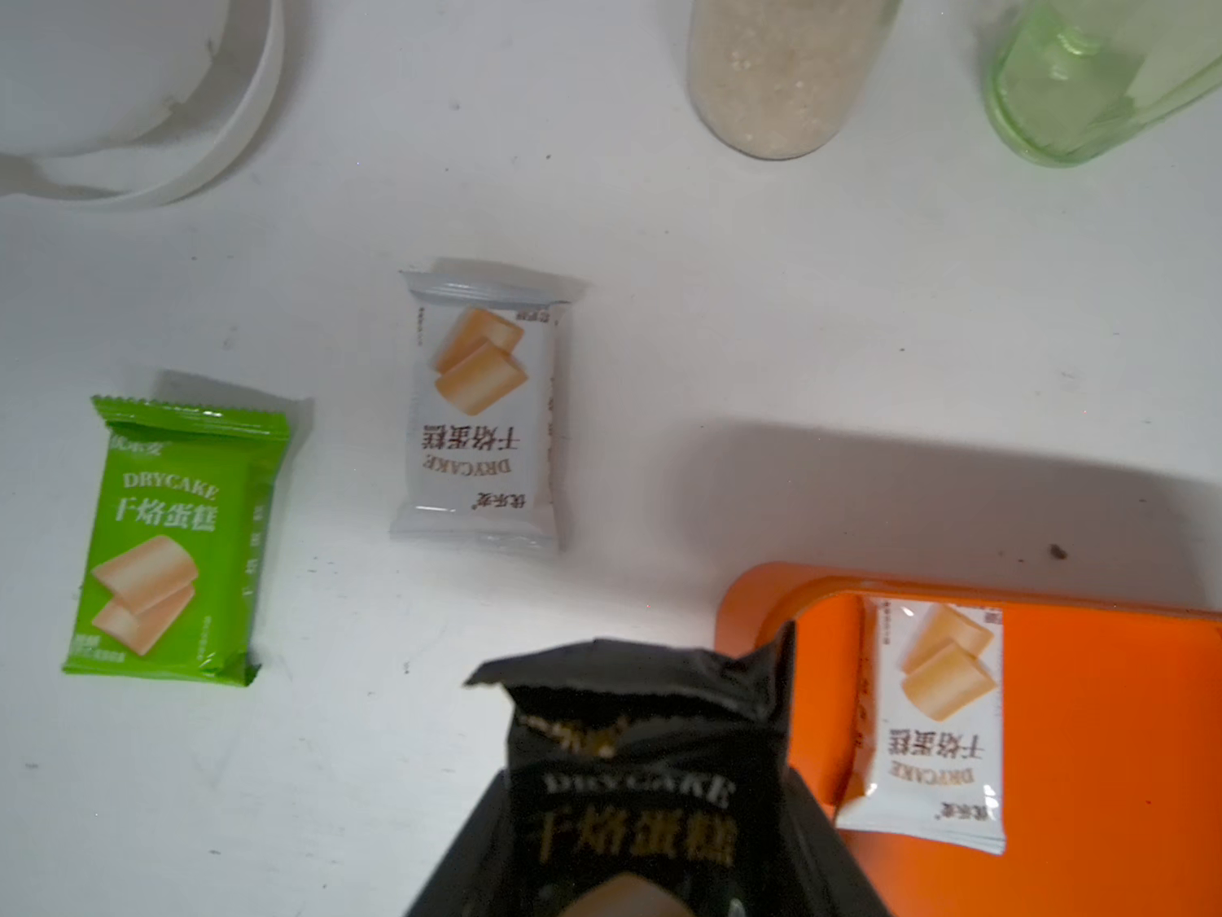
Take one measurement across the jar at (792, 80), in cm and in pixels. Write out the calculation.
True size ≈ 6.0 cm
Edges: (685, 80), (867, 80)
Size in pixels = 867 - 685 = 182 px
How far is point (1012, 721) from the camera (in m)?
0.188
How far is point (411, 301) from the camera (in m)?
0.192
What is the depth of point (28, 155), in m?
0.153
